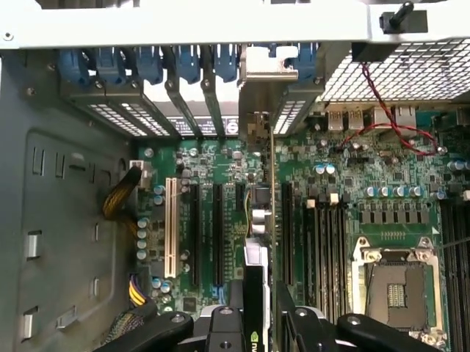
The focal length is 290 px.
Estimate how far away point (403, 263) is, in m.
0.252
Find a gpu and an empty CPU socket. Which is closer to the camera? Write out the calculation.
Gpu: pixel (255, 292), depth ≈ 12.5 cm
Empty CPU socket: pixel (396, 292), depth ≈ 25.2 cm
Depths: 12.5 < 25.2
Closer: gpu
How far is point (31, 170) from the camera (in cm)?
14.3
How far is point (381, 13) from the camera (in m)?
0.120
